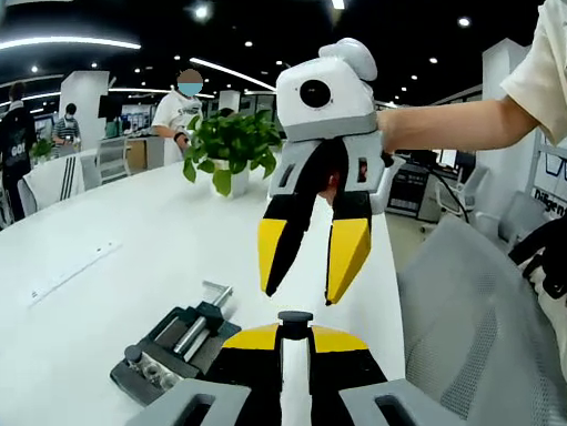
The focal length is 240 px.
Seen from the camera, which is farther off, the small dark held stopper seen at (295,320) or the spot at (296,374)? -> the spot at (296,374)
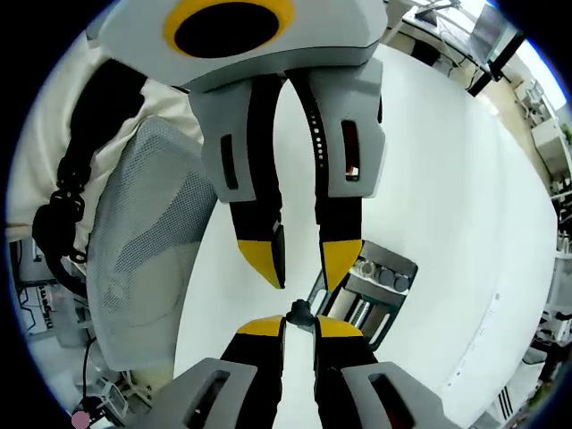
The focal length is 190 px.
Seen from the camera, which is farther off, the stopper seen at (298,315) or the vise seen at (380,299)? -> the vise
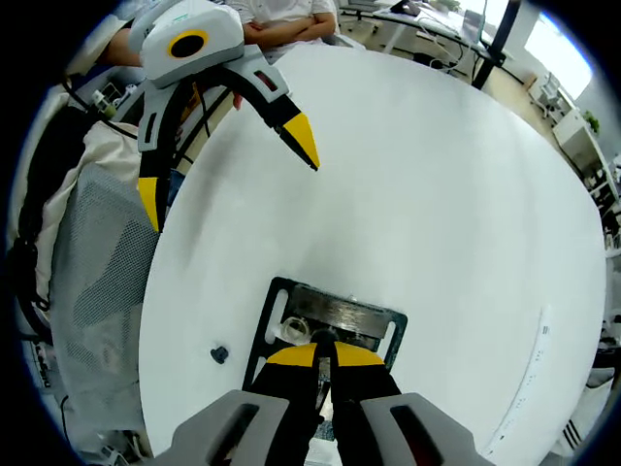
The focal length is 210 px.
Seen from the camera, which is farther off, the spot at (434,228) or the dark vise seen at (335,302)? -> the spot at (434,228)
